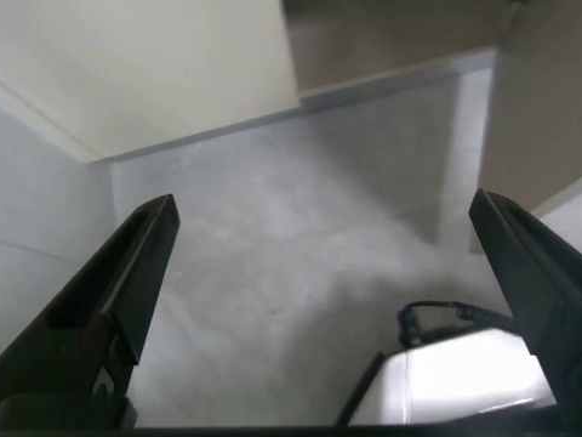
In this picture, how far from the camera is point (x=63, y=193)?
64.5 cm
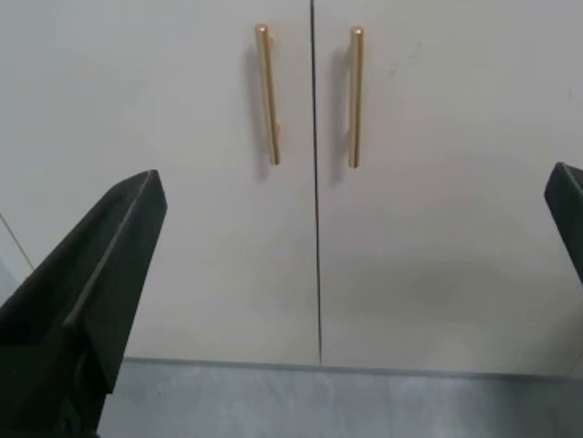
In this picture, how far from the camera is point (x=5, y=268)?
65.6 cm
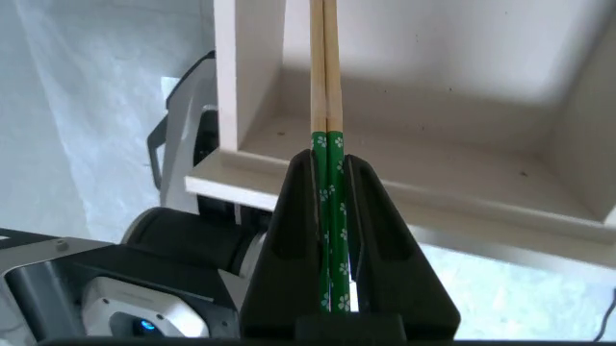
In this picture, how far from the camera is point (x=546, y=226)?
27.0 cm
